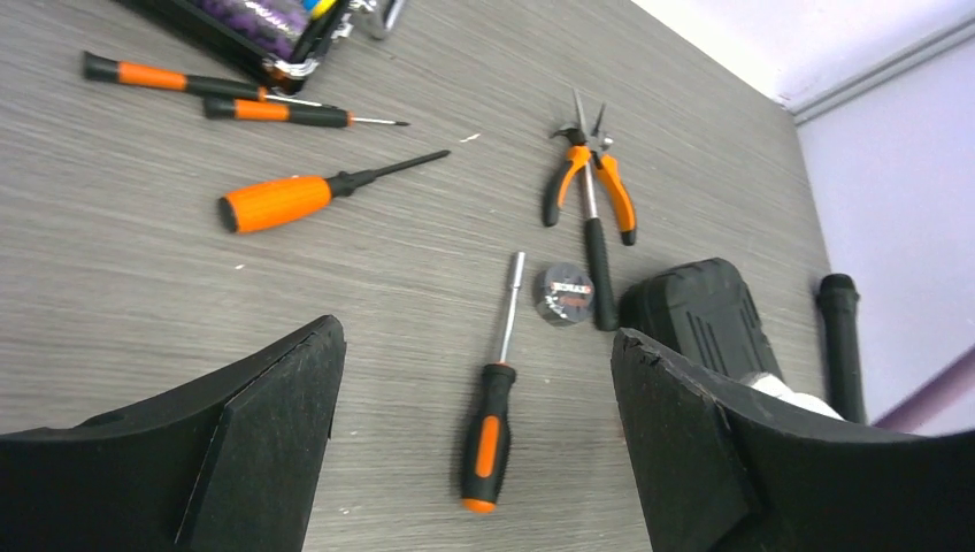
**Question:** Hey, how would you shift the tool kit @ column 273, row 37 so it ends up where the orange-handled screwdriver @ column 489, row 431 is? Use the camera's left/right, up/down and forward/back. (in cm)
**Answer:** Right: 13.5 centimeters, then down: 25.1 centimeters, then forward: 1.9 centimeters

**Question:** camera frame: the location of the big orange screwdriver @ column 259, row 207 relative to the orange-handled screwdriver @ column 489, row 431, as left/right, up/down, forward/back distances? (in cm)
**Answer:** Left: 13.3 centimeters, then up: 14.2 centimeters, then back: 4.1 centimeters

